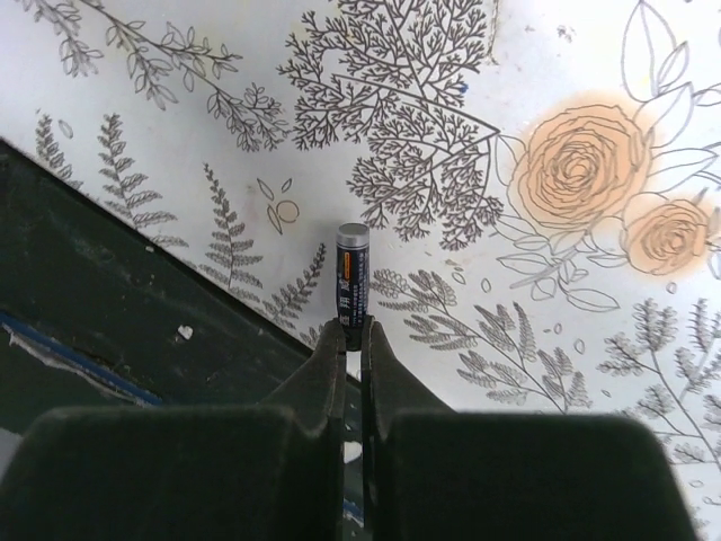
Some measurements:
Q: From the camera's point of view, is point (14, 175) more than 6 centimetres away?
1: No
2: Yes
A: 2
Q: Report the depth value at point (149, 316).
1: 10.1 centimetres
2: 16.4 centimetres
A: 2
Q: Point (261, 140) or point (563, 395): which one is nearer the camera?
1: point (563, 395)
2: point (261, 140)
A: 2
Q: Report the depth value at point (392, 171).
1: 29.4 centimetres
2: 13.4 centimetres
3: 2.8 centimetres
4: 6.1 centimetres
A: 2
